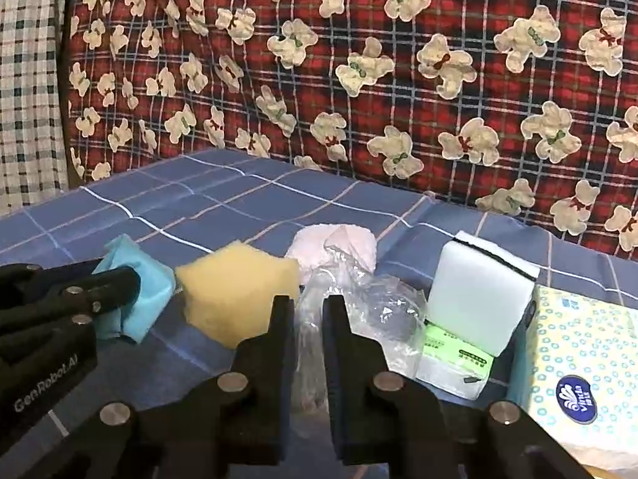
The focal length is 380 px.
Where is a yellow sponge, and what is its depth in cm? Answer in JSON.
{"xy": [232, 286], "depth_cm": 22.8}
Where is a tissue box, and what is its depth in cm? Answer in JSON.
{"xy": [586, 376], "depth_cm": 13.6}
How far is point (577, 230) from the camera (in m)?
0.390
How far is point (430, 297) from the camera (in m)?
0.216
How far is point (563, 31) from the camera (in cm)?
30.9
